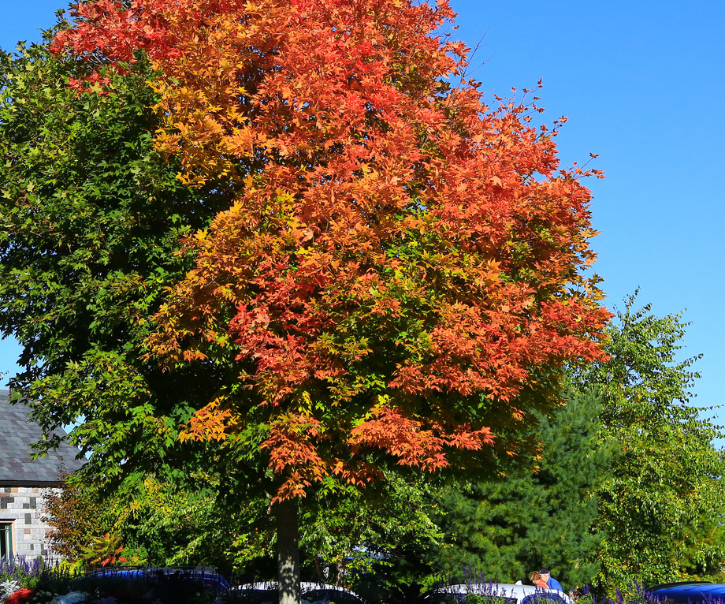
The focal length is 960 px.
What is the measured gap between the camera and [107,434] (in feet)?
42.8

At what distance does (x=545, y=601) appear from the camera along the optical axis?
1844 cm

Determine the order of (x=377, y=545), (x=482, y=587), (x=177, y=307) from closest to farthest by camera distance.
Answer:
1. (x=177, y=307)
2. (x=482, y=587)
3. (x=377, y=545)

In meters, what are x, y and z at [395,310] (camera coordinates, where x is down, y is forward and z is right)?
(0.10, 11.36, 0.39)

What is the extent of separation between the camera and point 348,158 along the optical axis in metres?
12.3

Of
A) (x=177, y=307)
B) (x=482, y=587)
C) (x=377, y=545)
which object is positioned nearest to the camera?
(x=177, y=307)

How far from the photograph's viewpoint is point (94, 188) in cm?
1320

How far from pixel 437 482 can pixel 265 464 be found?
317cm

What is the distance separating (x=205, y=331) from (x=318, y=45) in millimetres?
4038

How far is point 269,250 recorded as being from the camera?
12.1 meters

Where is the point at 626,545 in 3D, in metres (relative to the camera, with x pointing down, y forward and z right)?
(7.26, 28.83, 7.87)

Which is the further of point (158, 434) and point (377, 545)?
point (377, 545)

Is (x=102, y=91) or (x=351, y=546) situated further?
(x=351, y=546)

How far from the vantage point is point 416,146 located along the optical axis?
43.5 ft

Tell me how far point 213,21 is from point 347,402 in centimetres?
547

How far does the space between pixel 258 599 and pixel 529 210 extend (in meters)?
12.1

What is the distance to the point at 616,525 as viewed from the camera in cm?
2929

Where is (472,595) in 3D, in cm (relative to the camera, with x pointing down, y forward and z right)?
(587, 1924, 220)

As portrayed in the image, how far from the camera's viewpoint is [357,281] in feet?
37.8

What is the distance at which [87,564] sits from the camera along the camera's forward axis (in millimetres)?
30412

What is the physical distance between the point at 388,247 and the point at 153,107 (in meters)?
3.77

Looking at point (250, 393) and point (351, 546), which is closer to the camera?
point (250, 393)

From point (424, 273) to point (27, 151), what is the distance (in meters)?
6.43
